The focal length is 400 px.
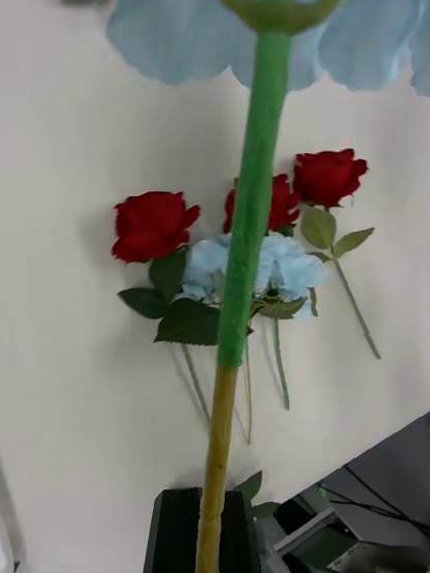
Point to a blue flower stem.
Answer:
(248,250)

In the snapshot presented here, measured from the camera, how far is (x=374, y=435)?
0.65 m

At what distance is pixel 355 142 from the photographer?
0.58m

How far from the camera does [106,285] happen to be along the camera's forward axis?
41.8cm

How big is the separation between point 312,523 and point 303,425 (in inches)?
15.64

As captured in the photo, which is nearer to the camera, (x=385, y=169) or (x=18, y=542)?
(x=18, y=542)

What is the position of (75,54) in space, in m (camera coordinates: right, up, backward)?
(-0.135, 0.224, -0.390)

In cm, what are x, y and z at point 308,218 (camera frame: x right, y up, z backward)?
(11.1, 8.1, -48.7)

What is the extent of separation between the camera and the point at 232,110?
1.575ft

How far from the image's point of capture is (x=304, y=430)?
571mm

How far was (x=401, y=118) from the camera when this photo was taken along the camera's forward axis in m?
0.63

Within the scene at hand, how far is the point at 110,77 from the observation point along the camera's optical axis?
1.337 ft

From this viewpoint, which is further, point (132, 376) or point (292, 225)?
point (292, 225)

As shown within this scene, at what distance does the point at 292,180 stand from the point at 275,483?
41.2cm

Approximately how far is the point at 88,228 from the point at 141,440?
0.24 meters

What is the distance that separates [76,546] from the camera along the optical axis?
41.9 cm

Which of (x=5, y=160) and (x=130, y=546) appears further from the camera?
(x=130, y=546)

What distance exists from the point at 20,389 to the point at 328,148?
48.3 centimetres
